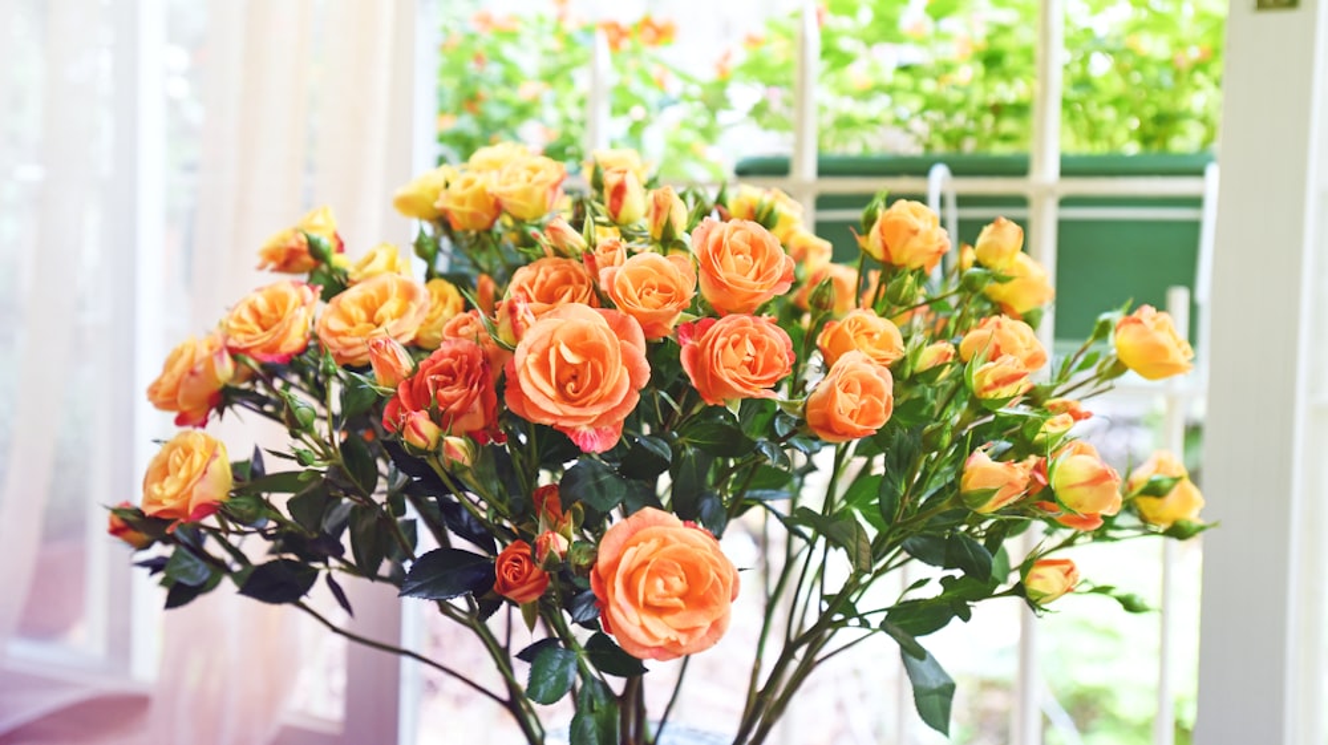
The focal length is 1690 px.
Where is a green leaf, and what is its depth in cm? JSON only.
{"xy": [448, 575], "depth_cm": 72.9}
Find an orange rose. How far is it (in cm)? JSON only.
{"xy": [663, 586], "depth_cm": 64.9}
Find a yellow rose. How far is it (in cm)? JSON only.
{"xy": [372, 316], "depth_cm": 76.3}
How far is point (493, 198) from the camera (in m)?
0.82
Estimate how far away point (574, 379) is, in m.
0.67
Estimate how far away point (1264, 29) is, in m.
0.92
